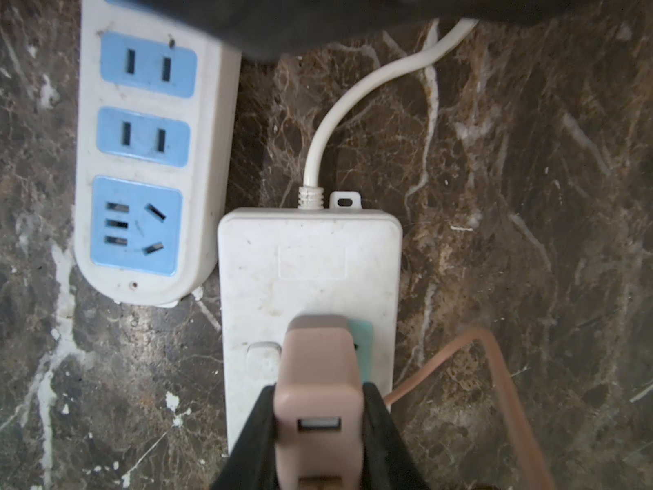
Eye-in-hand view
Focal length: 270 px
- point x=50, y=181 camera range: 13 cm.
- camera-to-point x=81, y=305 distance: 14 cm.
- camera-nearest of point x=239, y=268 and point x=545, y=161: Point x=239, y=268.
